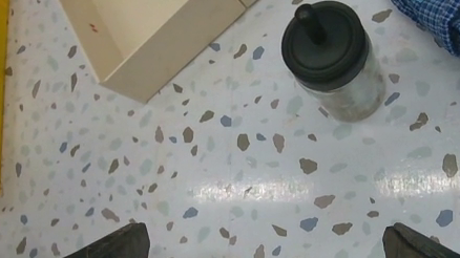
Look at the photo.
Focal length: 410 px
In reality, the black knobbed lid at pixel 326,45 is 2.4 inches wide.
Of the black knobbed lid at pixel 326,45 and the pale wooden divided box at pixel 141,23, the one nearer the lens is the black knobbed lid.
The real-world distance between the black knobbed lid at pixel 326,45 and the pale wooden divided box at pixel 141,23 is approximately 12.4 inches.
